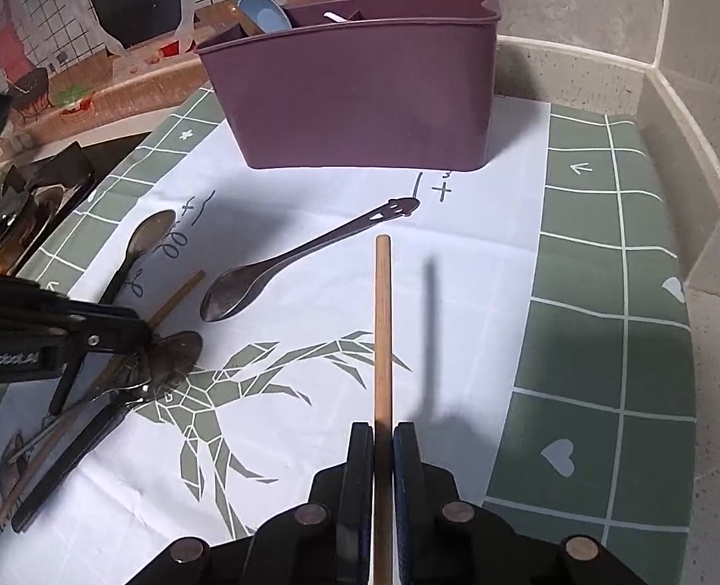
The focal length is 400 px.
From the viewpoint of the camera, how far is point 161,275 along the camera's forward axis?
0.236 meters

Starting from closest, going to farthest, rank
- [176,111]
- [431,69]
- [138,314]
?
[431,69], [138,314], [176,111]

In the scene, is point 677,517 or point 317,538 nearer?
point 317,538

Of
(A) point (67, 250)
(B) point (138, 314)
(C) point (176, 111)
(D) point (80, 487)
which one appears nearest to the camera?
(D) point (80, 487)

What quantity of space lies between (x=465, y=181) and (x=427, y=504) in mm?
208

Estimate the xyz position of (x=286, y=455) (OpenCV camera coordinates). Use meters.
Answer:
(-0.031, 0.066, 0.153)

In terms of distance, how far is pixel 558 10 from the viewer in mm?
245

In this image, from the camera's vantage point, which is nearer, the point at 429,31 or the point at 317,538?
the point at 317,538

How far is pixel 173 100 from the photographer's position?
0.438 meters

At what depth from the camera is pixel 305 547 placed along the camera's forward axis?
0.224ft

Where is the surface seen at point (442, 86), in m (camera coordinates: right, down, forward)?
(0.045, -0.118, 0.205)

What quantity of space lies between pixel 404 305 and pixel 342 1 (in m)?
0.225

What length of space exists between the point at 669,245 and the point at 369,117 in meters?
0.193

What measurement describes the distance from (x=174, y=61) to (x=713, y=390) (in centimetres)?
58.6

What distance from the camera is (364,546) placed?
0.070 m

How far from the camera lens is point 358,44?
19.4 cm

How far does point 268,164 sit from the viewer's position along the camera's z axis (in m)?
0.286

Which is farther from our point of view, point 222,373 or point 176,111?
point 176,111

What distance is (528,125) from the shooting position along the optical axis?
0.278m

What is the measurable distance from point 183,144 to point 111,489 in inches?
12.26

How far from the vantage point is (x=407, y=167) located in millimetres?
259

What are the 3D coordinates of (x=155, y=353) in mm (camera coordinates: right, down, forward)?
(-111, 31, 197)

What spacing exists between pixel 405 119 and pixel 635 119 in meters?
0.218
